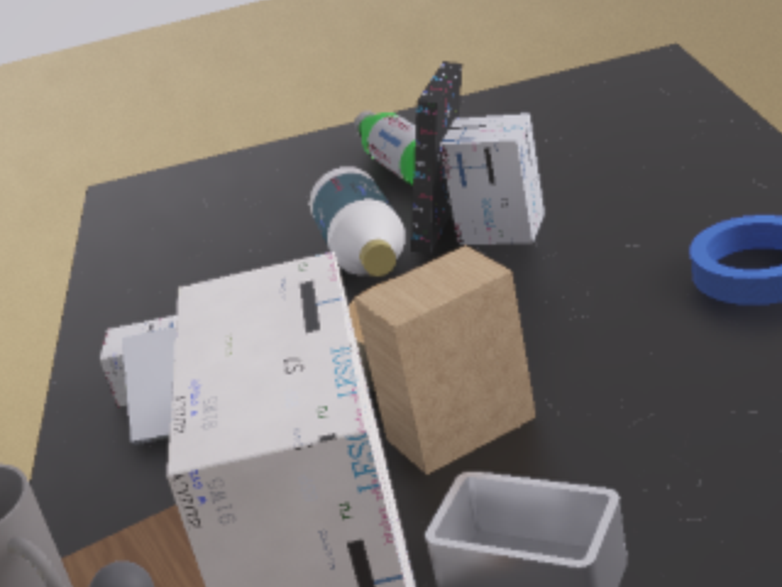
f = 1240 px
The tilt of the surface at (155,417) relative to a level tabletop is 38°.
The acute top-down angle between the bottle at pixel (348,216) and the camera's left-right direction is 75°.
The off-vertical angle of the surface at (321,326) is 90°.
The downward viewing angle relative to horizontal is 29°.
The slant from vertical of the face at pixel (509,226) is 0°.
